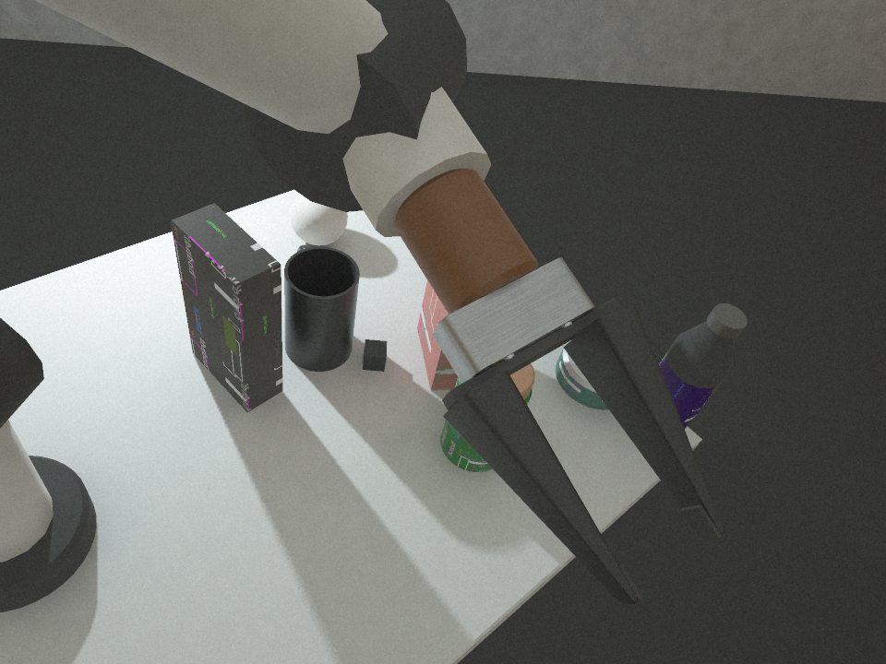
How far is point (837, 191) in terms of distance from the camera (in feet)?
9.16

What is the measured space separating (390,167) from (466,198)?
3.8 cm

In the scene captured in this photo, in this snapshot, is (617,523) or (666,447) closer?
(666,447)

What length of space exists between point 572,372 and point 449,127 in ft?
1.40

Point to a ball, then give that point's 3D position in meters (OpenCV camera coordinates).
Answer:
(317,221), at (-0.141, -0.123, 0.760)

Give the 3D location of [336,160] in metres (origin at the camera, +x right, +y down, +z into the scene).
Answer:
(-0.052, -0.084, 0.331)

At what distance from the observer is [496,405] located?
287 mm

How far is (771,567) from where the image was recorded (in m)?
1.60

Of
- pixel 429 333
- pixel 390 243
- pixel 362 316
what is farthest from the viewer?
pixel 390 243

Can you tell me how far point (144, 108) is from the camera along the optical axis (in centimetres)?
237.5

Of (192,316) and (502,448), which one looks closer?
(502,448)

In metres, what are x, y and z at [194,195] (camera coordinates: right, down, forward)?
(-0.777, -0.428, 2.122)

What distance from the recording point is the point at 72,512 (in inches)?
20.40

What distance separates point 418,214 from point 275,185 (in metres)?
2.02

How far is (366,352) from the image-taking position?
0.68m

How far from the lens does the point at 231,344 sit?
1.917 feet

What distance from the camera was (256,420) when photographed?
63.8cm

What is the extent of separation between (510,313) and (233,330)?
327 millimetres

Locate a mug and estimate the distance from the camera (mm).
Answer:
(319, 316), 625 mm
